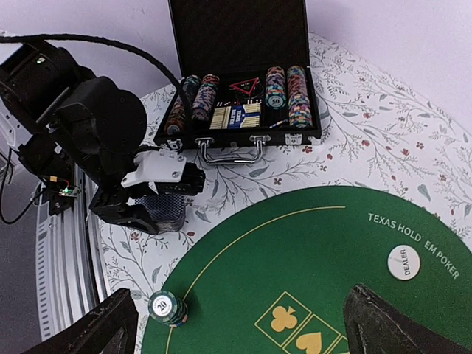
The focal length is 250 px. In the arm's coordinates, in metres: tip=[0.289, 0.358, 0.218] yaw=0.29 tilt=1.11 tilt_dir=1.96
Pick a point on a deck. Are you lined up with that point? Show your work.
Deck: pixel (164, 210)
Going straight down, the gripper lands at: (275, 326)
Error right in the picture: about -0.137 m
Error up in the picture: about 0.154 m
Picture right, in the arm's axes = (cos(yaw), sin(yaw)) = (cos(0.29), sin(0.29)) = (0.958, 0.286)
Picture up, in the arm's axes = (-sin(yaw), cos(yaw)) = (-0.286, 0.958)
Move = error right * picture right + error up * picture up = -0.137 * (0.958, 0.286) + 0.154 * (-0.286, 0.958) = (-0.175, 0.108) m
Goal = tip + move = (0.289, 0.358) + (-0.175, 0.108) = (0.114, 0.466) m
Distance to move = sqrt((-0.175)^2 + 0.108^2) = 0.206 m
Lined up (within 0.02 m)? 0.206 >= 0.02, so no
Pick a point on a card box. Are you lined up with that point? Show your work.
Card box: pixel (237, 116)
Going straight down, the gripper lands at: (275, 326)
Error right in the picture: about -0.032 m
Error up in the picture: about 0.339 m
Picture right, in the arm's axes = (cos(yaw), sin(yaw)) = (cos(0.29), sin(0.29)) = (0.958, 0.286)
Picture up, in the arm's axes = (-sin(yaw), cos(yaw)) = (-0.286, 0.958)
Move = error right * picture right + error up * picture up = -0.032 * (0.958, 0.286) + 0.339 * (-0.286, 0.958) = (-0.128, 0.316) m
Goal = tip + move = (0.289, 0.358) + (-0.128, 0.316) = (0.161, 0.674) m
Distance to move = sqrt((-0.128)^2 + 0.316^2) = 0.341 m
Lined up (within 0.02 m)? 0.341 >= 0.02, so no
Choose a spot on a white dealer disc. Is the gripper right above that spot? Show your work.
White dealer disc: pixel (403, 263)
Going straight down, the gripper lands at: (275, 326)
Error right in the picture: about 0.173 m
Error up in the picture: about 0.049 m
Picture right, in the arm's axes = (cos(yaw), sin(yaw)) = (cos(0.29), sin(0.29)) = (0.958, 0.286)
Picture up, in the arm's axes = (-sin(yaw), cos(yaw)) = (-0.286, 0.958)
Move = error right * picture right + error up * picture up = 0.173 * (0.958, 0.286) + 0.049 * (-0.286, 0.958) = (0.152, 0.096) m
Goal = tip + move = (0.289, 0.358) + (0.152, 0.096) = (0.441, 0.454) m
Distance to move = sqrt(0.152^2 + 0.096^2) = 0.180 m
Lined up (within 0.02 m)? 0.180 >= 0.02, so no
